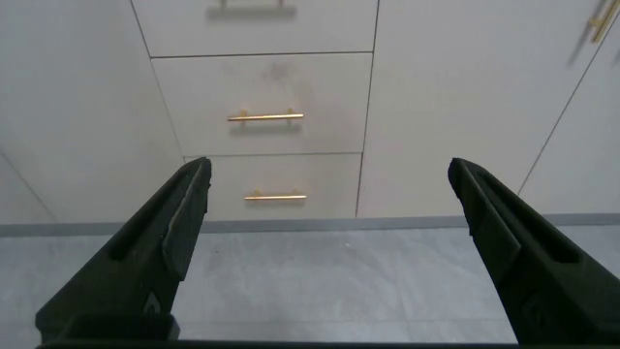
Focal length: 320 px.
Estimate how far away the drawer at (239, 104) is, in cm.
65.5
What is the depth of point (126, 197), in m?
0.837
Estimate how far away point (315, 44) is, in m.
0.564
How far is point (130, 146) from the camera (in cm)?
72.0
